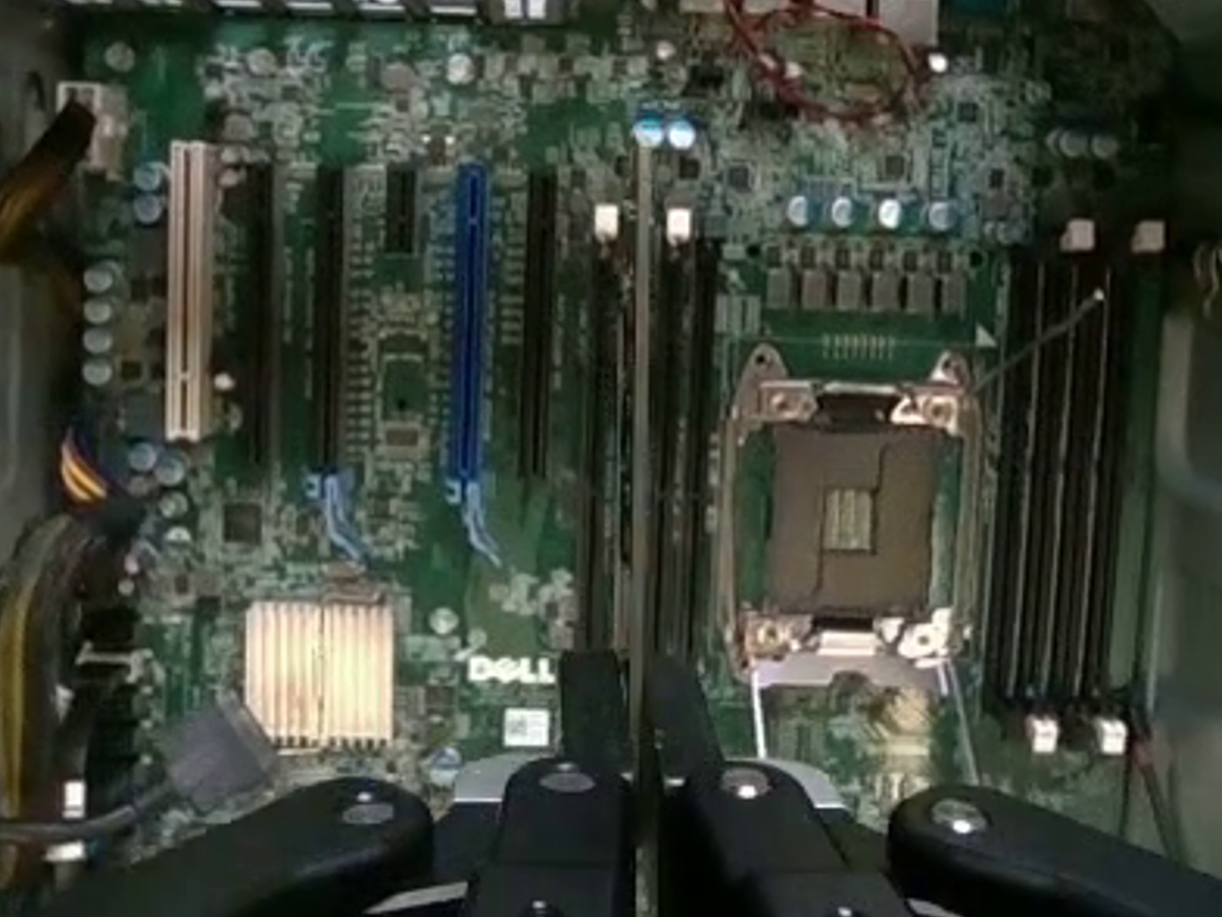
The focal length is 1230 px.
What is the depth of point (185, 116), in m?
0.362
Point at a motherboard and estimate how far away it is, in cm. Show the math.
Pixel: (506, 347)
Endpoints: (78, 383), (1141, 397)
Size in the image = sqrt((1141 - 78)^2 + (397 - 383)^2) = 1063 px
Actual size ≈ 31.8 cm
Distance from the camera = focal length * actual size / size in the image = 1230 * 31.8 / 1063 = 36.8 cm
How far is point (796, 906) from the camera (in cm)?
8.6
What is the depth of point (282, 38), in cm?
36.1
